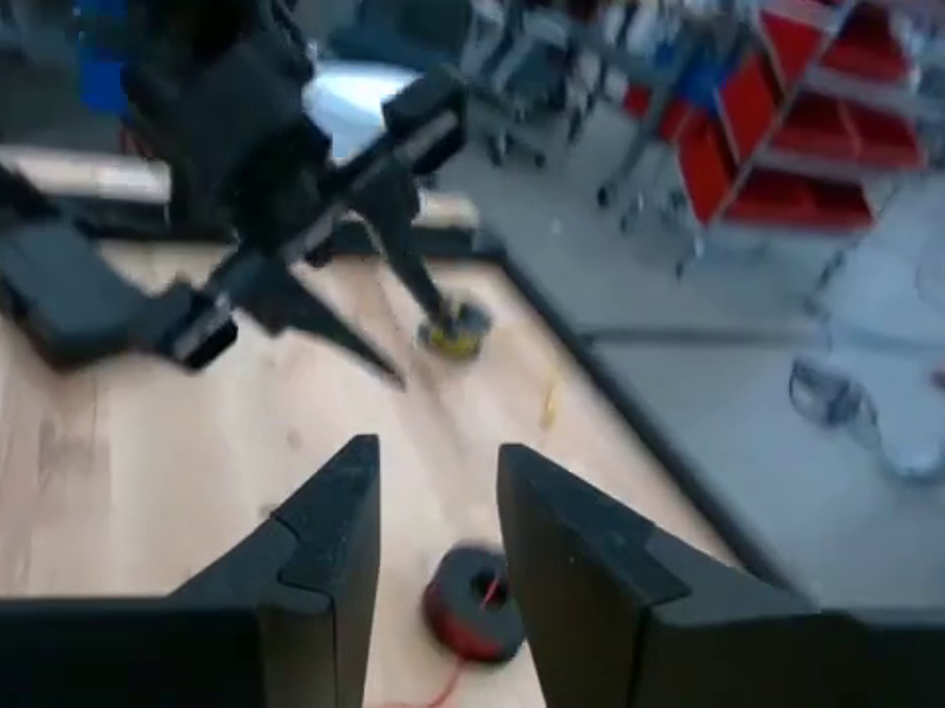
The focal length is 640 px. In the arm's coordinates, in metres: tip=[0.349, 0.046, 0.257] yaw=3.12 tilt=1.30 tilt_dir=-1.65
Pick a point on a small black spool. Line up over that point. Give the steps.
Small black spool: pixel (469, 602)
Spot straight below the gripper: below the picture
Gap right in the picture: about 0.089 m
Gap up in the picture: about 0.138 m
Picture right, in the arm's axes = (cos(yaw), sin(yaw)) = (cos(3.12), sin(3.12)) = (-1.000, 0.022)
Picture up, in the arm's axes = (-sin(yaw), cos(yaw)) = (-0.022, -1.000)
Move = gap right * picture right + gap up * picture up = 0.089 * (-1.000, 0.022) + 0.138 * (-0.022, -1.000) = (-0.092, -0.136) m
Goal = tip + move = (0.349, 0.046) + (-0.092, -0.136) = (0.257, -0.090) m
Distance to move = sqrt((-0.092)^2 + (-0.136)^2) = 0.164 m
Already lined up (within 0.02 m)? 0.164 >= 0.02, so no
